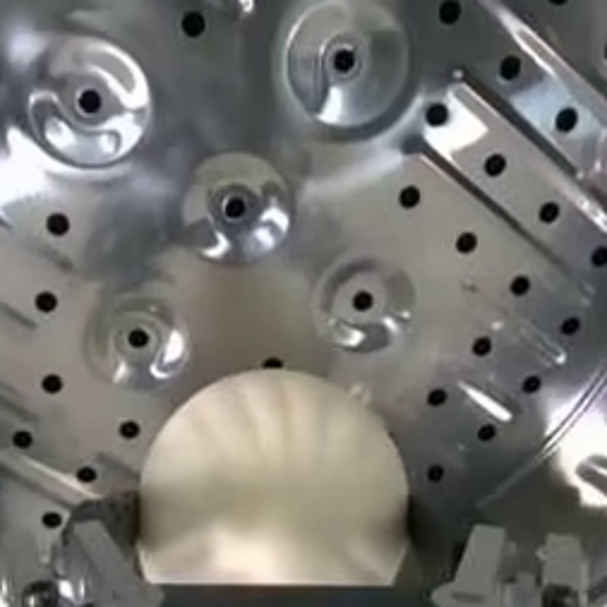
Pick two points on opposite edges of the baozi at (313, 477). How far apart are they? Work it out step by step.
True size ≈ 7.8 cm
Opposite edges: (142, 477), (406, 477)
Size in pixels = 406 − 142 = 264 px
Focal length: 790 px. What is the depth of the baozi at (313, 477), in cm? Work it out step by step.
Distance from the camera = focal length × true size / size in pixels = 790 × 7.8 / 264 = 23.3 cm
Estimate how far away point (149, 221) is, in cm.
23.7
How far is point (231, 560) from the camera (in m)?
0.218
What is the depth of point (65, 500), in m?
0.271
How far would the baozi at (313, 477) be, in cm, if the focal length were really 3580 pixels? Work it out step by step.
Distance from the camera = focal length × true size / size in pixels = 3580 × 7.8 / 264 = 105.8 cm
